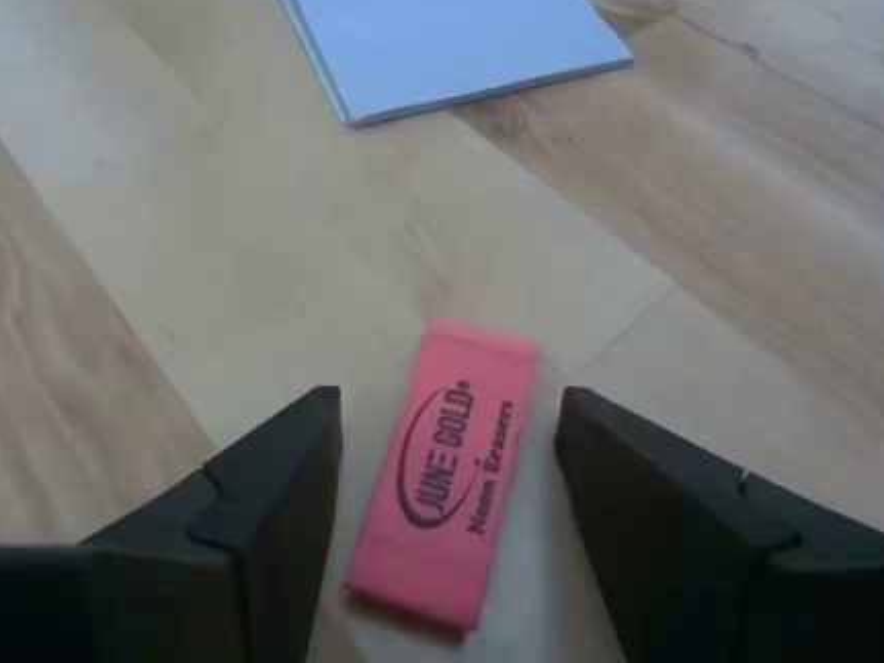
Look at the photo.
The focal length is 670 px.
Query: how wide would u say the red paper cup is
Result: I can't tell, because I don't see any red paper cup.
Query: Is there a pink eraser in view? True or false?
Result: true
